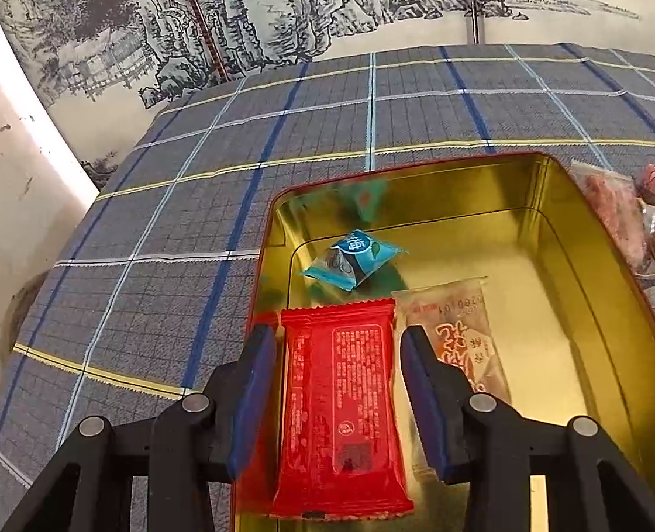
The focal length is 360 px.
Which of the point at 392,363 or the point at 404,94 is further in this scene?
the point at 404,94

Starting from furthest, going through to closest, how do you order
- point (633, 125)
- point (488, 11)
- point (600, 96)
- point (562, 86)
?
1. point (488, 11)
2. point (562, 86)
3. point (600, 96)
4. point (633, 125)

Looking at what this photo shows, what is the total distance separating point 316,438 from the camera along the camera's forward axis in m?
0.149

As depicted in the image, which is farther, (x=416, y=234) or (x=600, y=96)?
(x=600, y=96)

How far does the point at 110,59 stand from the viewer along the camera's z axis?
0.559 metres

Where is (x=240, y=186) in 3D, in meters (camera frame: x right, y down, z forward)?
(-0.080, -0.072, 0.317)

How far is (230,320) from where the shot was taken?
0.224 meters

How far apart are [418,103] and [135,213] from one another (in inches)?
12.59

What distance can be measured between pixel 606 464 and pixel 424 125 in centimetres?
31.9

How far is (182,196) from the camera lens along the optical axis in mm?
334

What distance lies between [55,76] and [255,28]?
499 millimetres

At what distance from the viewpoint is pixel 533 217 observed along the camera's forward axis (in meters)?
0.208

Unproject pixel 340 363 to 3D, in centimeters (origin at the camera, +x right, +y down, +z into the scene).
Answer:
(0.6, 4.8, 17.0)

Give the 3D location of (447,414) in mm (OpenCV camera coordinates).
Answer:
(28, 35, 76)

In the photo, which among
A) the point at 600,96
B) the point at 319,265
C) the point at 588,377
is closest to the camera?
the point at 588,377

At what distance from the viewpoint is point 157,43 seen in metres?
0.548

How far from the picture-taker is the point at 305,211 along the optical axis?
0.722 ft

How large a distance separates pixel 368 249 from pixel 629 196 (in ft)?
0.613

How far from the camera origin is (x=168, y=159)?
0.400 metres

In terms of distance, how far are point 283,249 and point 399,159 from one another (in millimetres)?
137

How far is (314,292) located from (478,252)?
104 millimetres

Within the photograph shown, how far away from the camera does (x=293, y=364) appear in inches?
6.87

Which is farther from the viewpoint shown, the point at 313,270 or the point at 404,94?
the point at 404,94
